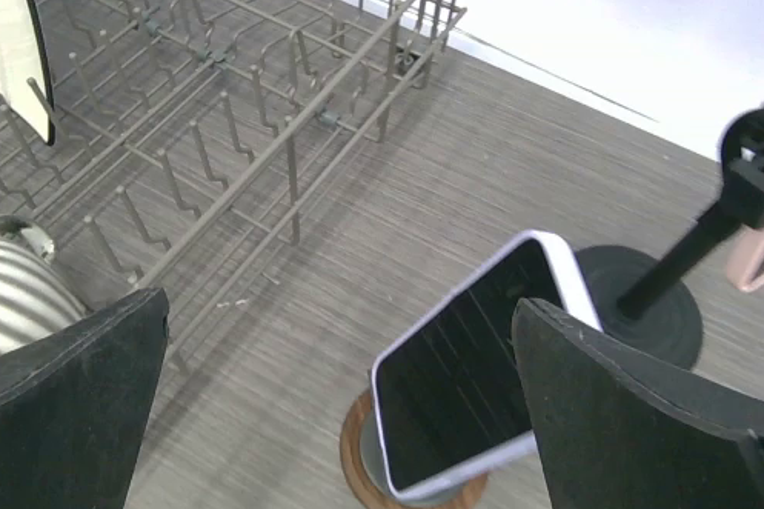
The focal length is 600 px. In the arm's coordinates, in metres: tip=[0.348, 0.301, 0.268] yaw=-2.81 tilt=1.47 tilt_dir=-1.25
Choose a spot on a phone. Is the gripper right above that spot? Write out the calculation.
Phone: pixel (477, 371)
Going straight down, the gripper lands at: (325, 506)
Offset right in the picture ≈ 0.063 m
Offset up in the picture ≈ 0.028 m
Picture right, in the arm's axes = (cos(yaw), sin(yaw)) = (cos(-2.81), sin(-2.81)) = (-0.946, -0.326)
Picture up, in the arm's axes = (-sin(yaw), cos(yaw)) = (0.326, -0.946)
Move = offset right * picture right + offset up * picture up = 0.063 * (-0.946, -0.326) + 0.028 * (0.326, -0.946) = (-0.050, -0.047) m
New position = tip + move = (0.348, 0.301) + (-0.050, -0.047) = (0.298, 0.254) m
Distance to move = sqrt((-0.050)^2 + (-0.047)^2) = 0.069 m
Lined up (within 0.02 m)? 0.069 >= 0.02, so no
